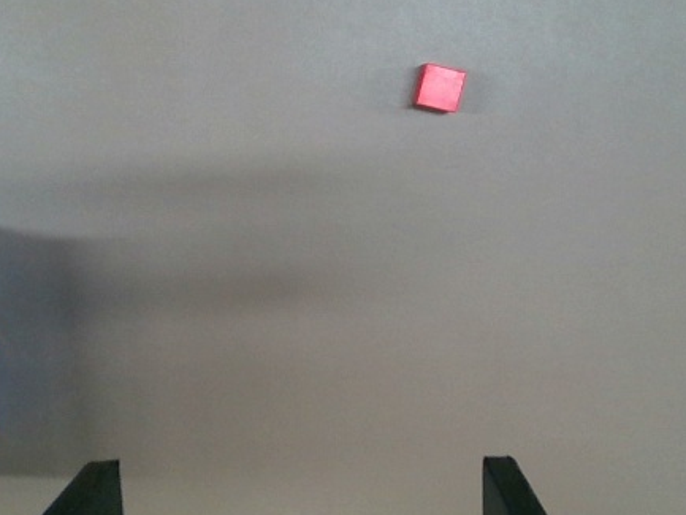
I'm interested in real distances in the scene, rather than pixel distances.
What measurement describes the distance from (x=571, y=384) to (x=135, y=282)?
17.59 inches

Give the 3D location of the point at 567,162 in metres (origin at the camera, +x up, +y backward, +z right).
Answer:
(0.088, -0.562, 0.207)

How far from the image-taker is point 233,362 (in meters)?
0.62

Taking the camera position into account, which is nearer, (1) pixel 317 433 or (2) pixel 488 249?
(2) pixel 488 249

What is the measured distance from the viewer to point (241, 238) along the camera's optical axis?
587mm

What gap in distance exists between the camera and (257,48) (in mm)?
540

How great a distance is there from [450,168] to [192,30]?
0.26 metres

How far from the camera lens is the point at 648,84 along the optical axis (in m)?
0.54

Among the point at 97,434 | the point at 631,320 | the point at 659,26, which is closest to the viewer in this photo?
the point at 659,26

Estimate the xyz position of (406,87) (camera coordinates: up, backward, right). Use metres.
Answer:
(0.152, -0.547, 0.057)

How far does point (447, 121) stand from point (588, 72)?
13.1cm

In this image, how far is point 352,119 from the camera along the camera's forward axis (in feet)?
1.82

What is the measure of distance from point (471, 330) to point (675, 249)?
20.9cm

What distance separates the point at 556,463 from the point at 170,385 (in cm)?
41.1

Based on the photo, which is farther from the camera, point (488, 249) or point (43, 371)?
point (43, 371)

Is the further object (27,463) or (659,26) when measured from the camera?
(27,463)

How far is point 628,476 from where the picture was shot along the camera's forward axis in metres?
0.65

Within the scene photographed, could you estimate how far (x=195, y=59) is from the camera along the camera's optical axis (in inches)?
21.40

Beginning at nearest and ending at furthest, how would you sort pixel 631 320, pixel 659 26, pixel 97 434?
pixel 659 26 < pixel 631 320 < pixel 97 434

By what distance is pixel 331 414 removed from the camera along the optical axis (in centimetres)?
63.5

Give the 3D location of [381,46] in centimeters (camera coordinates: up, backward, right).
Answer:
(18.6, -53.8, 3.4)

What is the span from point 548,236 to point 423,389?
0.642 ft

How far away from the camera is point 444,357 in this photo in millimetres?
616
